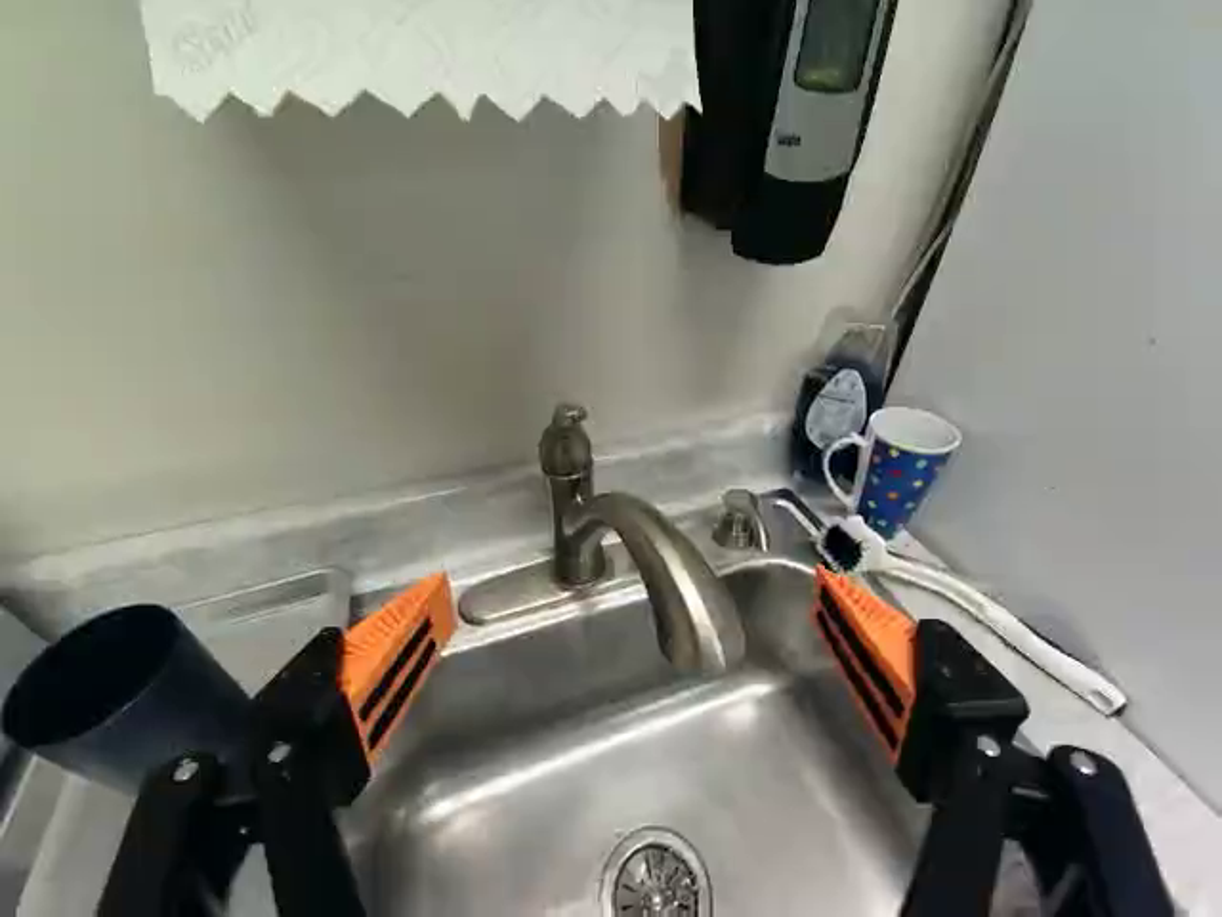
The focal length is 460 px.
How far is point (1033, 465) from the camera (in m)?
0.429
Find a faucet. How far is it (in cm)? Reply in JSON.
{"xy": [690, 600], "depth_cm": 26.1}
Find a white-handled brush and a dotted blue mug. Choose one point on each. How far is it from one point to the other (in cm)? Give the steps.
White-handled brush: at (850, 543), depth ≈ 49.8 cm
Dotted blue mug: at (905, 447), depth ≈ 46.4 cm
Gap in the image plane ≈ 11.0 cm
Depth gap = 49.8 − 46.4 = 3.4 cm
Total distance = √(gap in the image plane² + depth gap²) = √(11.0² + 3.4²) = 11.5 cm
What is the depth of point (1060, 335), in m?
0.396
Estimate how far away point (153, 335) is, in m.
0.344
